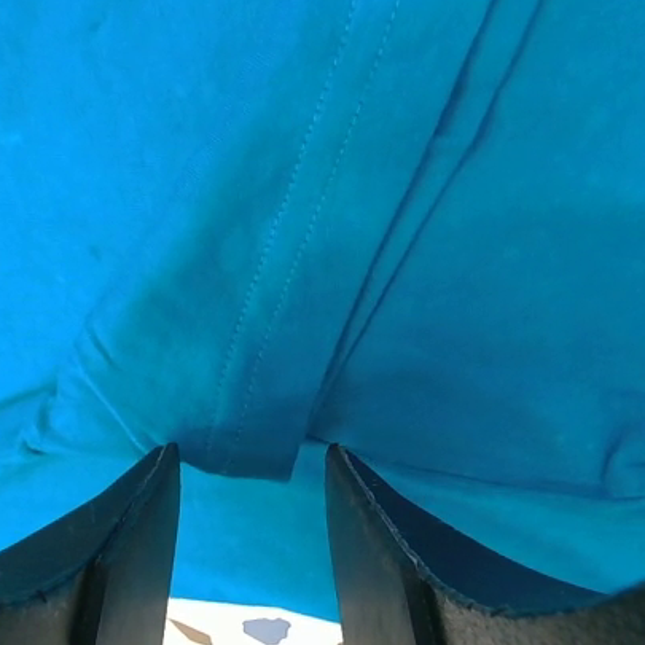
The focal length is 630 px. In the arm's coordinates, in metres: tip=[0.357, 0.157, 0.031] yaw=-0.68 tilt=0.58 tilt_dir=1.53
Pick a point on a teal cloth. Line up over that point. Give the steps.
Teal cloth: pixel (54, 234)
Where the gripper would land: (265, 443)
Gap right in the image ≈ -0.063 m
Gap up in the image ≈ 0.046 m
Image right, in the arm's axes = (cos(yaw), sin(yaw)) = (cos(-0.68), sin(-0.68)) = (0.778, -0.629)
Image up, in the arm's axes = (-sin(yaw), cos(yaw)) = (0.629, 0.778)
Move = gap right * image right + gap up * image up = -0.063 * (0.778, -0.629) + 0.046 * (0.629, 0.778) = (-0.020, 0.075) m
Goal = tip + move = (0.357, 0.157) + (-0.020, 0.075) = (0.337, 0.232) m
Distance to move = sqrt((-0.020)^2 + 0.075^2) = 0.078 m
Lined up already (within 0.02 m)? 0.078 >= 0.02, so no
